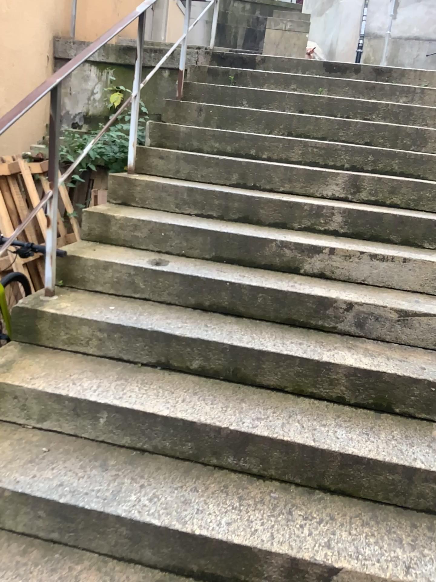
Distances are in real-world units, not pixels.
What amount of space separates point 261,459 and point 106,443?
0.55 meters

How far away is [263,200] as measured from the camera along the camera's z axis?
2.76 meters

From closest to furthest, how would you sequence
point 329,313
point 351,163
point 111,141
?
point 329,313
point 351,163
point 111,141

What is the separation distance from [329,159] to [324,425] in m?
1.96

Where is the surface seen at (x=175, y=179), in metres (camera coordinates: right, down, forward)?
(-0.26, -0.65, 3.03)

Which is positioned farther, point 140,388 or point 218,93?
point 218,93

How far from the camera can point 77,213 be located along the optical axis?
265 cm

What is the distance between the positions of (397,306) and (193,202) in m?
1.27

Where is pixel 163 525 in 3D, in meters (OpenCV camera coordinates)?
(-0.16, 0.71, 1.44)

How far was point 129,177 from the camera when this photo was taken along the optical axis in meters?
2.93

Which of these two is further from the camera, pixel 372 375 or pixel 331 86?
pixel 331 86

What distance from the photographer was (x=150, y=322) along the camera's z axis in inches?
79.6

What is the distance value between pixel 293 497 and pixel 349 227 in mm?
1541

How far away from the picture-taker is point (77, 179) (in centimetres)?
390

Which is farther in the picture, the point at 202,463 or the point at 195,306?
the point at 195,306

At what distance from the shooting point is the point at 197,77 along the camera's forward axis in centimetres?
400

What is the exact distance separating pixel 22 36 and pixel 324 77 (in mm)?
2503

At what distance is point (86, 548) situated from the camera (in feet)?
4.92

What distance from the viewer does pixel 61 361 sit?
1.98m

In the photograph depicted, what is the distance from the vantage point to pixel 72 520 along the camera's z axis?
1486 mm

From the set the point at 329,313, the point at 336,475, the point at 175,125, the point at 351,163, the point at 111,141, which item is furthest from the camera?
the point at 111,141

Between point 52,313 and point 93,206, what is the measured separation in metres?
0.81

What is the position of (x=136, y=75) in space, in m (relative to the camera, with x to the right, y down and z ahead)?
(-0.53, -1.38, 3.21)
